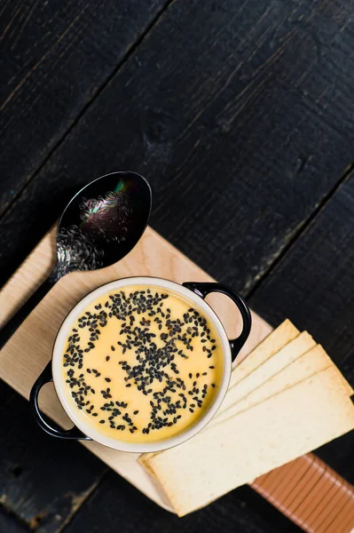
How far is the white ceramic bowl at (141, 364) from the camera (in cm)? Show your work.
Endpoints: (32, 385), (228, 385)
True size ≈ 10.4 cm
Size in the image = 228 - 32 = 196 px
Focal length ≈ 1110 px
Depth = focal length * true size / size in the image = 1110 * 10.4 / 196 = 58.9 cm
